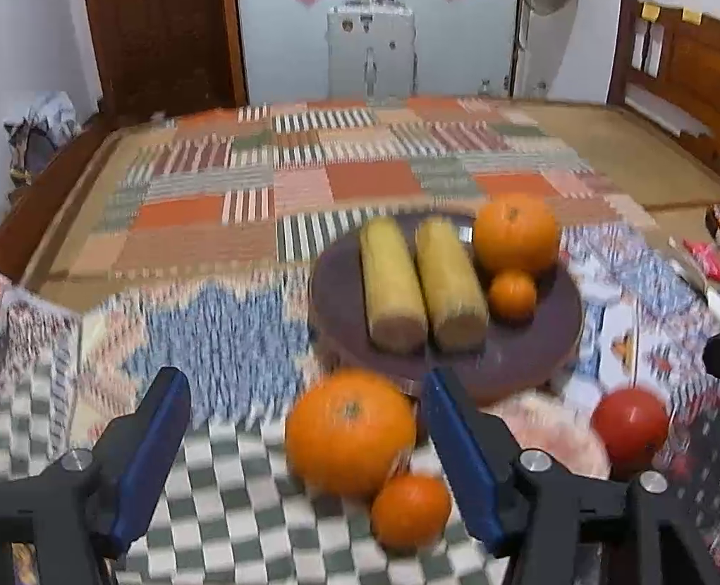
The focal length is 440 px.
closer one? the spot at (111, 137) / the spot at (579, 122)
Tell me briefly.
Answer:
The spot at (111, 137), it seems.
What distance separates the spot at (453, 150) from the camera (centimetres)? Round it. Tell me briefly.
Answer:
Estimated at 98 cm.
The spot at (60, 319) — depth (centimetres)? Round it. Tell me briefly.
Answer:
About 42 cm from the camera.
